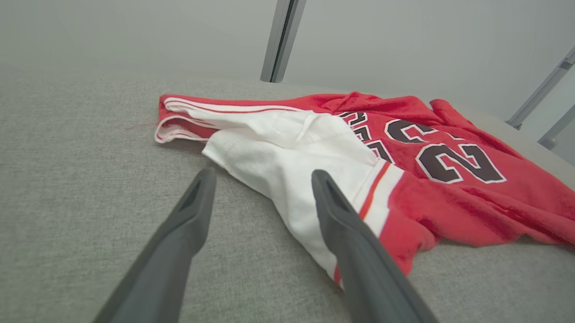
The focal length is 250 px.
Prompt: Compute the depth of pixel 298,82 in camera coordinates.
A) 0.71m B) 1.00m
Response: A) 0.71m

Prompt: Compute the depth of pixel 8,296 in camera coordinates.
A) 0.41m B) 0.20m C) 0.86m D) 0.10m
Response: D) 0.10m

Prompt: Compute the depth of pixel 543,316 in camera coordinates.
A) 0.17m B) 0.12m
Response: A) 0.17m

Prompt: Compute the depth of pixel 283,73 in camera coordinates.
A) 1.05m B) 0.67m
Response: B) 0.67m

Prompt: Compute the depth of pixel 9,206 in camera coordinates.
A) 0.26m B) 0.12m
Response: B) 0.12m

Prompt: Compute the depth of pixel 385,171 in camera coordinates.
A) 0.30m B) 0.20m
Response: B) 0.20m

Prompt: Compute the depth of pixel 189,118 in camera coordinates.
A) 0.19m B) 0.35m C) 1.18m D) 0.64m
Response: A) 0.19m

Prompt: If you measured straight from pixel 298,82 to pixel 8,296 with a ruler, what would you get?
A) 0.38m B) 0.21m C) 0.69m D) 1.26m
Response: C) 0.69m

